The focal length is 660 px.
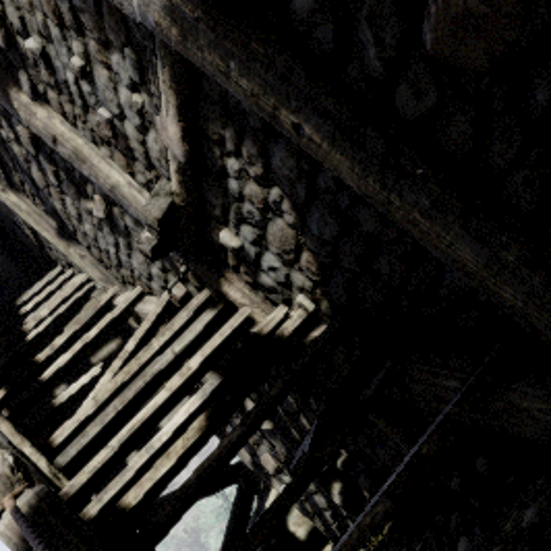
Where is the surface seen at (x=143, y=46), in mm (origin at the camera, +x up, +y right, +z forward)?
(1221, -692, 3691)

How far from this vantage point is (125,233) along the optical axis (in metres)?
6.41

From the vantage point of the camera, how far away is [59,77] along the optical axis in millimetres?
4995

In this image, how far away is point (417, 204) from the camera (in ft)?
8.76

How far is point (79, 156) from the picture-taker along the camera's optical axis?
549cm

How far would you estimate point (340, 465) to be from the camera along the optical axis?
617cm

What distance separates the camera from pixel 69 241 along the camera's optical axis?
26.0 feet

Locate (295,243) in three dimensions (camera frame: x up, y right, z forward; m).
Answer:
(0.19, 0.13, 4.04)

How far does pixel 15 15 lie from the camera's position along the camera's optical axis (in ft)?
15.8

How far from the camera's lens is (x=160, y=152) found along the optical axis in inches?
171

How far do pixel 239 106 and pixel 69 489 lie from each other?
8.97 feet

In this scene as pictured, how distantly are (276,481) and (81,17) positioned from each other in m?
6.96

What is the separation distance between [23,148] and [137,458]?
149 inches

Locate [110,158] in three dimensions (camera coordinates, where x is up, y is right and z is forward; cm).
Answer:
(90, -126, 533)

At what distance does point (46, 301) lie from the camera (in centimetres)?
921

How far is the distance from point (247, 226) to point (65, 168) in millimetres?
2713
